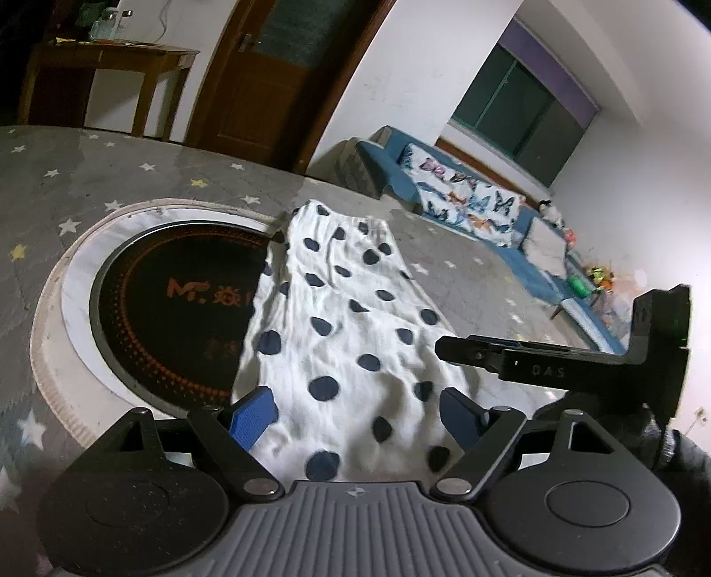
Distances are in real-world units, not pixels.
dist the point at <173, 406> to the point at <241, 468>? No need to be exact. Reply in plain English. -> 5 inches or so.
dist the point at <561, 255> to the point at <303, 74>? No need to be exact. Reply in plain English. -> 104 inches or so.
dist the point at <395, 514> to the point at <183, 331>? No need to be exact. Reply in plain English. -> 8 inches or so.
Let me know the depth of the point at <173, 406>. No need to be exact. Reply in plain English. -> Somewhere near 7 inches.
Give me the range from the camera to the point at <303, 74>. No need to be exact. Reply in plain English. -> Roughly 70 inches.
